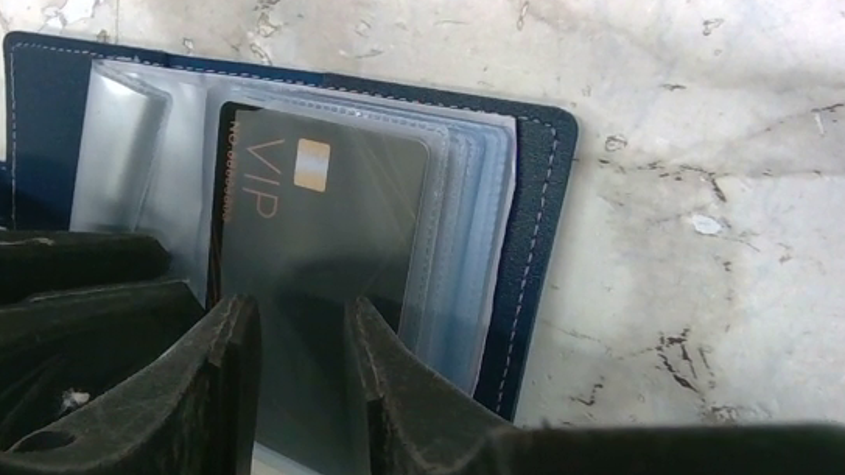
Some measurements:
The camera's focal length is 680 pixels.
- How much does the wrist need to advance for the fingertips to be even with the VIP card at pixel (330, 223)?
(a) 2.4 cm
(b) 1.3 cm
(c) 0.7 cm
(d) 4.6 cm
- a
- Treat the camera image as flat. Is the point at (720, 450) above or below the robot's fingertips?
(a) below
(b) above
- a
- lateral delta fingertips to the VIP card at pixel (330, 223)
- 0.7 cm to the right
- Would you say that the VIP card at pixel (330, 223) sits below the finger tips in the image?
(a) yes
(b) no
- b
